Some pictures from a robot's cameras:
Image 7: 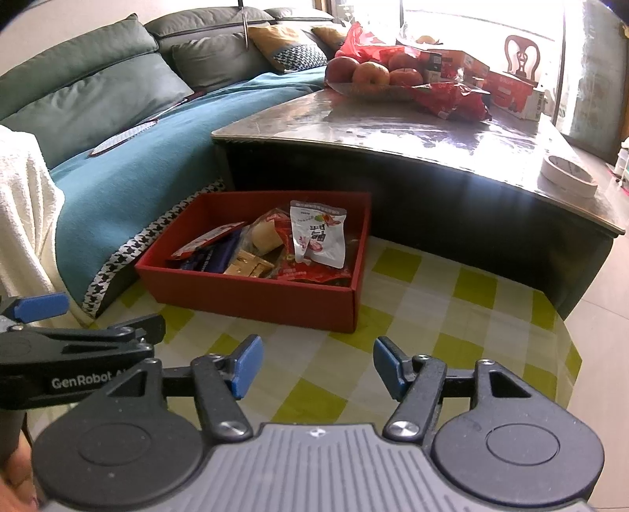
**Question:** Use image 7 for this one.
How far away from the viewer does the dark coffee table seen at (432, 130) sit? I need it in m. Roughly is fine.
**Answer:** 0.38 metres

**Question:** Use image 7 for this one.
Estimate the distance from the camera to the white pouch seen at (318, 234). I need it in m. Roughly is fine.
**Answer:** 0.32 metres

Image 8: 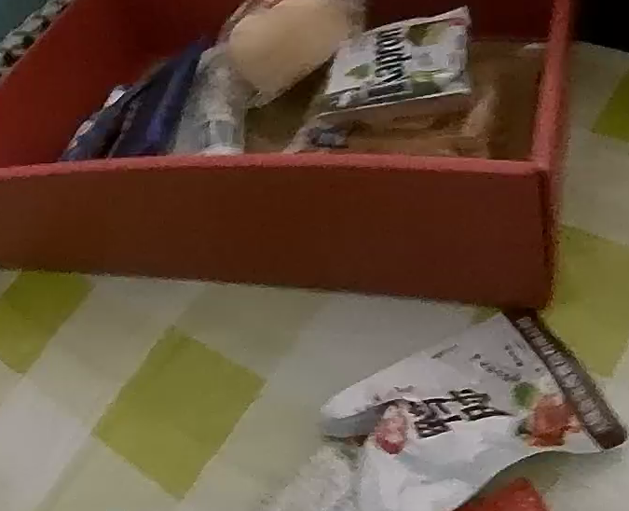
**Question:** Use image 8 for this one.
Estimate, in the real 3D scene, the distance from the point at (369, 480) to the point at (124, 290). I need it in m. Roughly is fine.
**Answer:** 0.15 metres

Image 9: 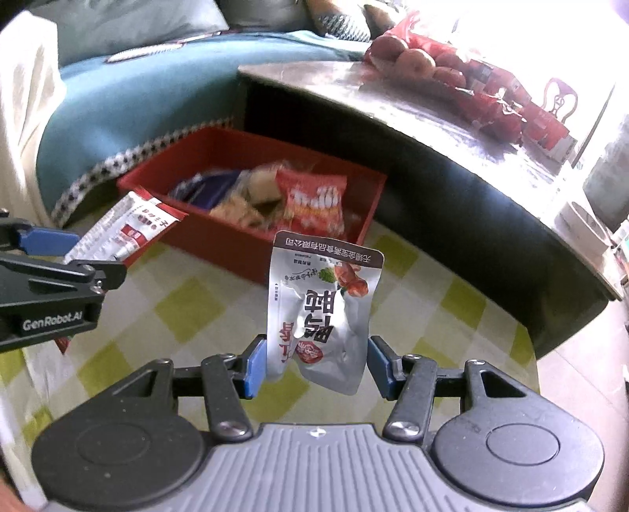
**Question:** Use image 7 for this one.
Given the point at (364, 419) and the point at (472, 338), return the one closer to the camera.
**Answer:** The point at (364, 419)

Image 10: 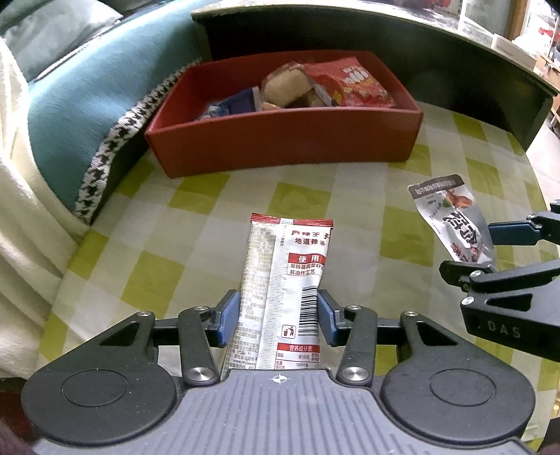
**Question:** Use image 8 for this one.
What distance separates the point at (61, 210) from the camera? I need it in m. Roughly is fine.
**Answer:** 0.28 metres

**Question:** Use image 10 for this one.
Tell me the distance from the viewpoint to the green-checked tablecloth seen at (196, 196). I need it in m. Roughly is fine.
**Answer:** 0.29 metres

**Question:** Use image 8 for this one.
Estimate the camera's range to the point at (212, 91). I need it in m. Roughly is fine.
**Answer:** 0.33 metres

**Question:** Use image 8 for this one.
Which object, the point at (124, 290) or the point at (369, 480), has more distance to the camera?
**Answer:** The point at (124, 290)

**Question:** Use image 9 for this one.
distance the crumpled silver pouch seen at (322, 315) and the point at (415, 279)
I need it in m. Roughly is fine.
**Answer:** 0.25 metres

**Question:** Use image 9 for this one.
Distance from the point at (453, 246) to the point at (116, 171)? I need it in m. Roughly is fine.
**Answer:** 0.43 metres

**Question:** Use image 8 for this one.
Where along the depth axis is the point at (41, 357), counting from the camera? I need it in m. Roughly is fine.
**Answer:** 0.30 metres

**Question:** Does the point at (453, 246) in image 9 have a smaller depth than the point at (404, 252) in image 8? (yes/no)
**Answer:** No

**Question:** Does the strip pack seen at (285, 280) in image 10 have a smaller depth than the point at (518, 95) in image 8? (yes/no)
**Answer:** Yes

